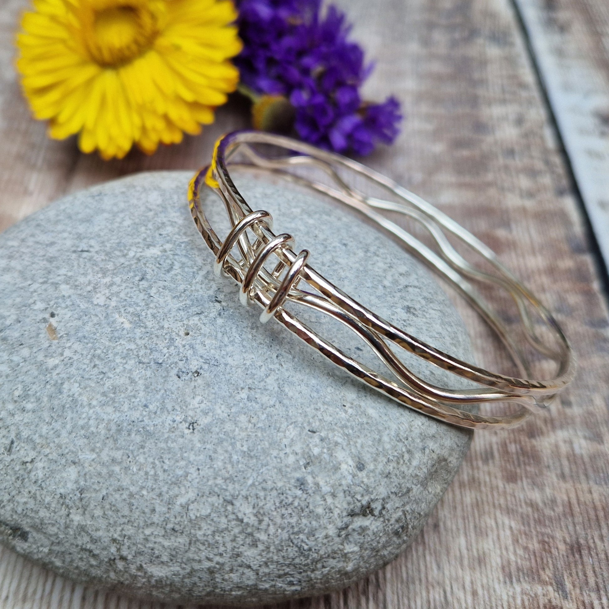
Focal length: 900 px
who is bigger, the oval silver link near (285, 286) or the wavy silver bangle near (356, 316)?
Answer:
the wavy silver bangle
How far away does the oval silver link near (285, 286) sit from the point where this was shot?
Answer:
13.1cm
